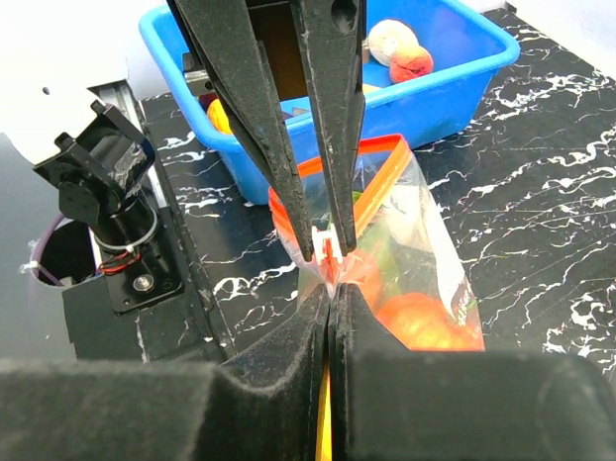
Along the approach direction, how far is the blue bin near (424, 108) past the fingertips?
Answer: about 0.353 m
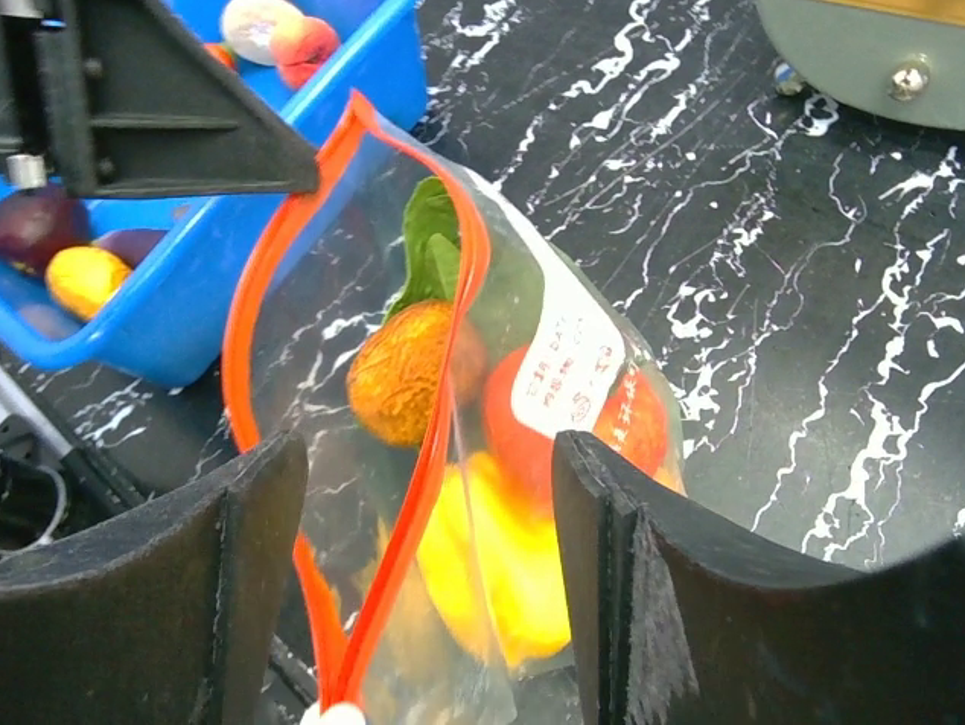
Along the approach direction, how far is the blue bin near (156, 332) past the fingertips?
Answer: about 0.218 m
